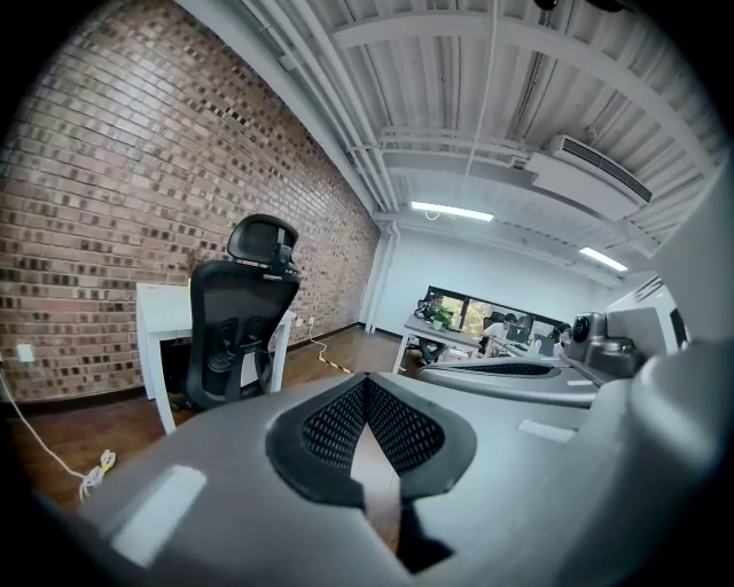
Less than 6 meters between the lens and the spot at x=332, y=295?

yes

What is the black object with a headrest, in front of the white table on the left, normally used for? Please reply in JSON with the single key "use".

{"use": "sitting on"}

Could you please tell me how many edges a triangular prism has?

Nine edges

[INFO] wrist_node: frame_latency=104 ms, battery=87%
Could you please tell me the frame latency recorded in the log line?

The recorded frame latency is 104 ms.

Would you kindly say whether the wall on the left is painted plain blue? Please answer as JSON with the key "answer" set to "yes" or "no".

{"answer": "no"}

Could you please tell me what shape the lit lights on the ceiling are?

Long, thin rectangles

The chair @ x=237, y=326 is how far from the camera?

Looks like 0.61 meters.

